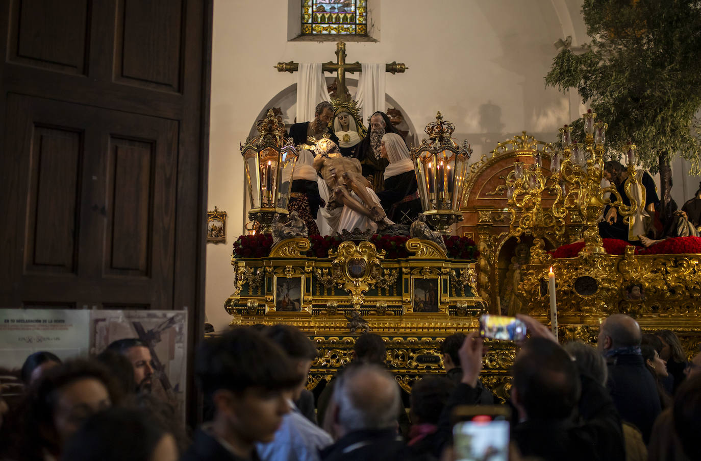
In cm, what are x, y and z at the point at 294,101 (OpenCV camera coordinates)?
(-121, -279, 1444)

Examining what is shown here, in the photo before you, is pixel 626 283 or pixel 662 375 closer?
pixel 662 375

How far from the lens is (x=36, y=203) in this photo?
2998 millimetres

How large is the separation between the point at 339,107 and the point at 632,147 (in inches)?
211

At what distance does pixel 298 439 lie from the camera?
225 cm

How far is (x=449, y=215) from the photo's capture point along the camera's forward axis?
21.5 feet

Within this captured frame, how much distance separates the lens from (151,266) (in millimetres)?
3238

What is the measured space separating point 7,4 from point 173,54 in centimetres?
77

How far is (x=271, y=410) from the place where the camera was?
1.81 meters

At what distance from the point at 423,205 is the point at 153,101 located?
4.01 meters

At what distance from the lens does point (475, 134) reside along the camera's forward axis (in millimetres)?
14164

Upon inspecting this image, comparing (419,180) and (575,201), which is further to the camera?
(575,201)

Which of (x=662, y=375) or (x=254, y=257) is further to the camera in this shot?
(x=254, y=257)

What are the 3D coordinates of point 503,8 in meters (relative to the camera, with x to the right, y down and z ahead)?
(3.36, -4.87, 14.65)

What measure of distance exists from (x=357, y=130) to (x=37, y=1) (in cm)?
859

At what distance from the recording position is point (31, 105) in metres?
3.00

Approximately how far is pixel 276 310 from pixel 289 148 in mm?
1742

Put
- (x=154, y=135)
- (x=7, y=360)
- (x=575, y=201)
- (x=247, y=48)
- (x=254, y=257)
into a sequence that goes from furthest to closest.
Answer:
(x=247, y=48) → (x=575, y=201) → (x=254, y=257) → (x=154, y=135) → (x=7, y=360)

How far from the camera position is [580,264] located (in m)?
7.14

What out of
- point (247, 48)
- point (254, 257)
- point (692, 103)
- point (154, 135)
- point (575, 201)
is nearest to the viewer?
point (154, 135)

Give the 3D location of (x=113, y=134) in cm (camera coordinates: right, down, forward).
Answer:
(-113, -46, 318)

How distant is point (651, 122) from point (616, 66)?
44.1 inches

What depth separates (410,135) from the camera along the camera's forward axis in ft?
46.6
